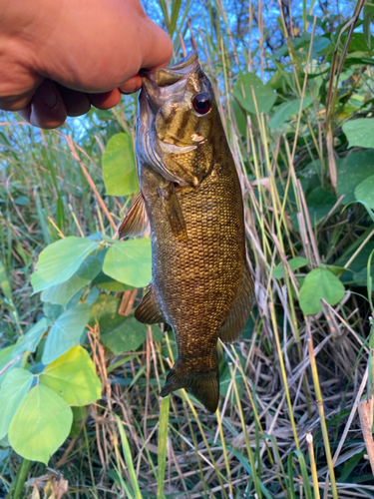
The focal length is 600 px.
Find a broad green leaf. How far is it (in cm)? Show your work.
Pixel: (40, 424)
Edge pixels: (28, 458), (52, 390)
Span in pixels = √((52 − 28)² + (458 − 390)²) = 72 px
Real span ≈ 7.0 cm
Depth = focal length × real span / span in pixels = 600 × 7.0 / 72 = 58.3 cm
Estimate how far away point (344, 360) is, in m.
0.757
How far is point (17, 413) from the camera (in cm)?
58.7
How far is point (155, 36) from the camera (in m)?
0.511
